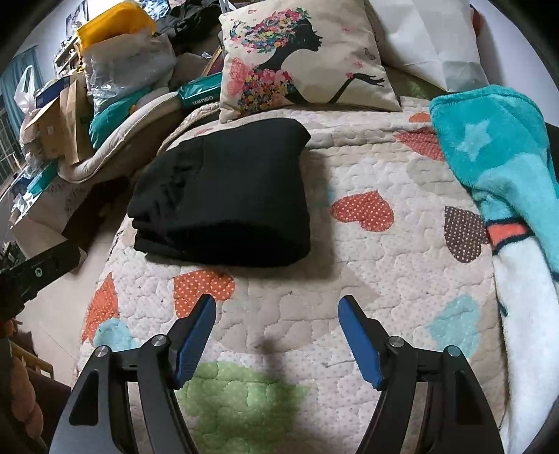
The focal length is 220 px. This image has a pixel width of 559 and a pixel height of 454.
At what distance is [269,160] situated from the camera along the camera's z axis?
0.556 ft

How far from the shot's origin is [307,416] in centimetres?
10.2

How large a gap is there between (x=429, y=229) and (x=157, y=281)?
272 mm

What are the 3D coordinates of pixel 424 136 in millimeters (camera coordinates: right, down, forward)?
(230, -163, 246)

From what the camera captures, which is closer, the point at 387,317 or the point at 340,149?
the point at 387,317

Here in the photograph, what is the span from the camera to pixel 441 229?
16.7cm

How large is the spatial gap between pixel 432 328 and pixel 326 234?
0.408 ft

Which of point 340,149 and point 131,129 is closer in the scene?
point 340,149

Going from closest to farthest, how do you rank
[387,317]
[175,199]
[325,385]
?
[325,385] → [387,317] → [175,199]

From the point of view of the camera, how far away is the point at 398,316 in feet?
0.436

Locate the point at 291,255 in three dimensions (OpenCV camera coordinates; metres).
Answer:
(0.011, 0.011, 0.163)

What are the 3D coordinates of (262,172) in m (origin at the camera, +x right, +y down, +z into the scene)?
(-0.011, -0.054, 0.164)

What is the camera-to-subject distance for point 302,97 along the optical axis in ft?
1.124

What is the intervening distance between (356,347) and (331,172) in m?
0.209

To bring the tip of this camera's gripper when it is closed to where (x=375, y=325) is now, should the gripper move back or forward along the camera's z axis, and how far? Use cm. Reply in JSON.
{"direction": "back", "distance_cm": 4.6}

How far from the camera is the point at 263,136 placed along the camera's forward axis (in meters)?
0.193

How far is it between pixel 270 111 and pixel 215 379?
1.446ft

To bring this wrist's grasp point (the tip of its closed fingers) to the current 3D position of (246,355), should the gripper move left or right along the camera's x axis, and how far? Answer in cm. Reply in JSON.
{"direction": "left", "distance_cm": 2.3}

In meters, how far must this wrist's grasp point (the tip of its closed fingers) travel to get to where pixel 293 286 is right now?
0.040

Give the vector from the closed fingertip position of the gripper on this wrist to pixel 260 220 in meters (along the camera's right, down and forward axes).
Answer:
(-0.012, -0.050, 0.014)

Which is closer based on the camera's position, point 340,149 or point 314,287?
point 314,287

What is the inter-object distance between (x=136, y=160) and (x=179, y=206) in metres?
0.495

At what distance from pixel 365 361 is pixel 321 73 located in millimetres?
422

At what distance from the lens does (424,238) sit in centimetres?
16.7

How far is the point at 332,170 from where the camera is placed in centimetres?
24.7

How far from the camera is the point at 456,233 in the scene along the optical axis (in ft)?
0.520

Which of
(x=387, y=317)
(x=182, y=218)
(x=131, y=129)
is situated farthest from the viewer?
(x=131, y=129)
